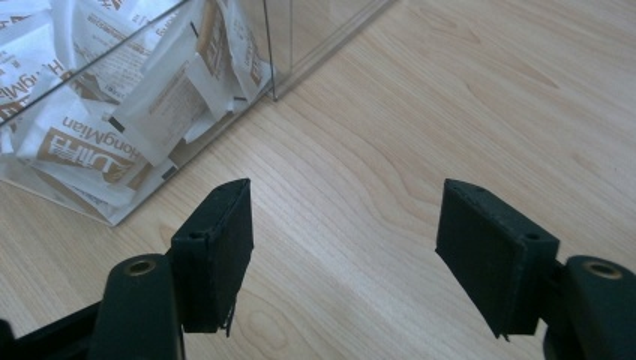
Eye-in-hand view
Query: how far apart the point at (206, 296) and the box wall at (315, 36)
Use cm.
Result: 24.2
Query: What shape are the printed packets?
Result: Flat and roughly rectangular
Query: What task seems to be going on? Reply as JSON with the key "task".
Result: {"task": "possibly picking up or sorting small packets"}
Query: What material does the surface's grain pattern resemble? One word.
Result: Wood
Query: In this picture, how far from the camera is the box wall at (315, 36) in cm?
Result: 26.5
